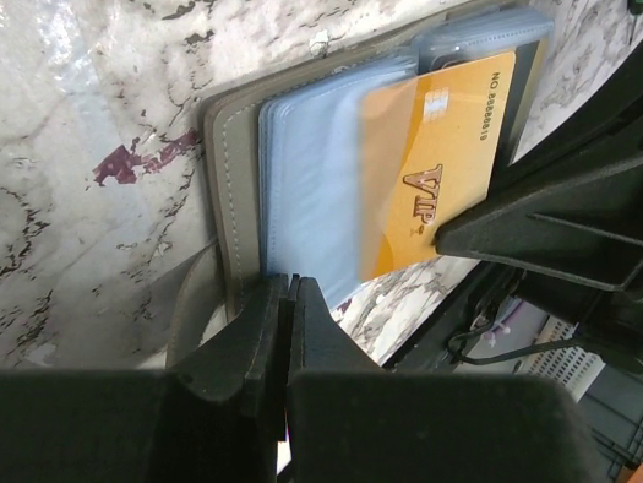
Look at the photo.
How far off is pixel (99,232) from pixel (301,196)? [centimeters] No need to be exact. About 5 centimeters.
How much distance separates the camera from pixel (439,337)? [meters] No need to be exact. About 0.38 meters.
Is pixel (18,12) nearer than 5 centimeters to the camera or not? No.
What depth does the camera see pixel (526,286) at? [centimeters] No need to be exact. Looks like 43 centimeters.
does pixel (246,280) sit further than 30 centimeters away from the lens No.
